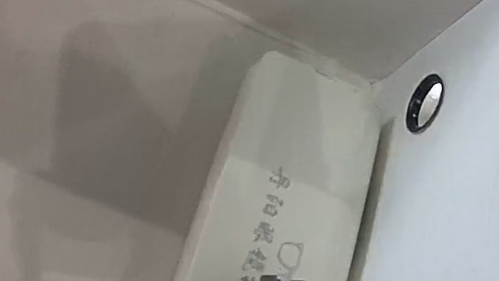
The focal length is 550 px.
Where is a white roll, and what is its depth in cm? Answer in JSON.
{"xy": [293, 184], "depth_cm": 18.3}
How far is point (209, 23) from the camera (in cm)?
21.9
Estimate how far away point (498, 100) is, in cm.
14.8
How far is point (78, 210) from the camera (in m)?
0.181
